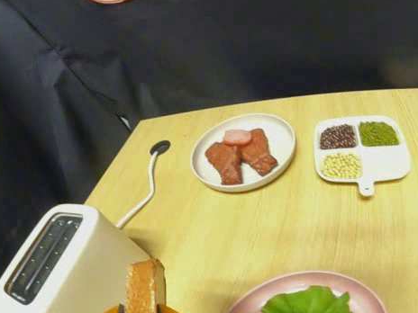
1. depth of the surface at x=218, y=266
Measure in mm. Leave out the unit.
403
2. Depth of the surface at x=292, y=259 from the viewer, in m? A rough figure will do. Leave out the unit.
0.37
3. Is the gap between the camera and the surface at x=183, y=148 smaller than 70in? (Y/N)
Y
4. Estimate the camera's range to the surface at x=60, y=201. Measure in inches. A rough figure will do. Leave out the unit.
38
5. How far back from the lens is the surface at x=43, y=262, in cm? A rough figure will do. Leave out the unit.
30
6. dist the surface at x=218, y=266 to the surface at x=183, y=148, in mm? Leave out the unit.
356
